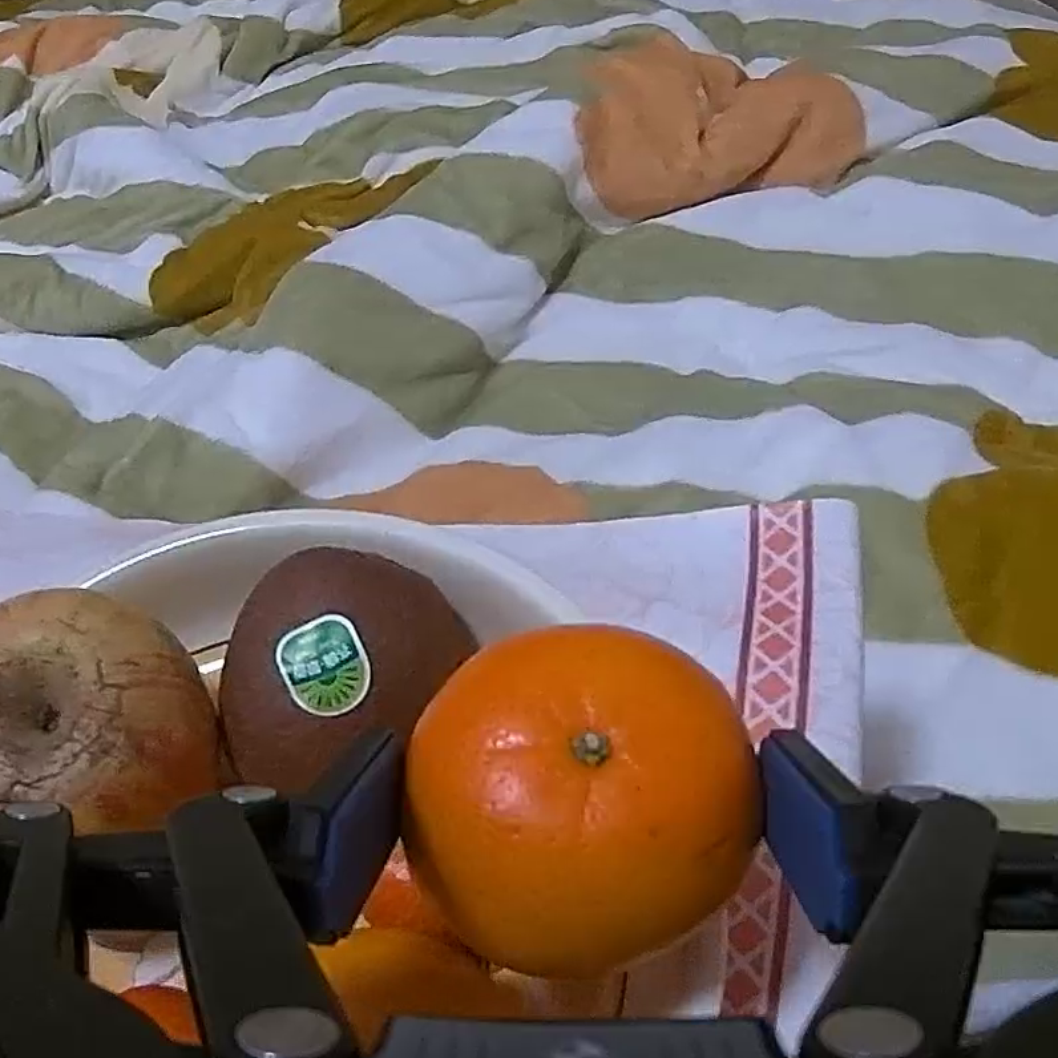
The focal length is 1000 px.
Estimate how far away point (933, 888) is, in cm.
7.7
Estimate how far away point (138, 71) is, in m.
0.876
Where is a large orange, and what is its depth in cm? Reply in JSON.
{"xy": [581, 802], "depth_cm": 11.8}
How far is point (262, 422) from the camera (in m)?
0.521
